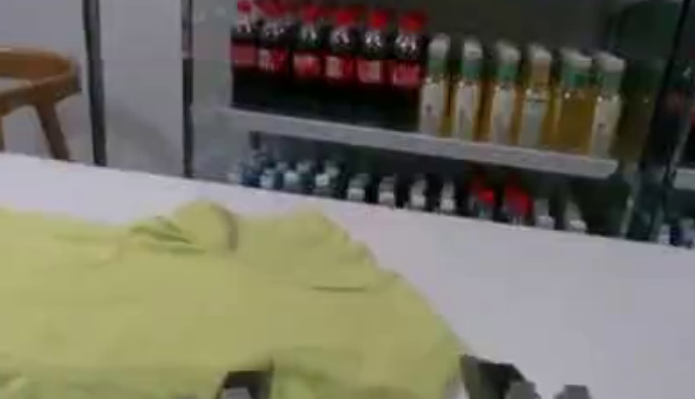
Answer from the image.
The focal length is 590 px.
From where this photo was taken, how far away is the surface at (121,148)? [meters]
2.070 meters from the camera.
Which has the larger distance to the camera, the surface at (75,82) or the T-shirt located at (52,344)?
The surface at (75,82).
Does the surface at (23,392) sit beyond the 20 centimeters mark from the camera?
Yes
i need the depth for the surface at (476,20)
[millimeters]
Roughly 1534 millimeters.
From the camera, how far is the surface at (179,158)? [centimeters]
Roughly 203.5 centimeters.
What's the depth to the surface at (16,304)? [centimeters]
That's 35.6 centimeters.
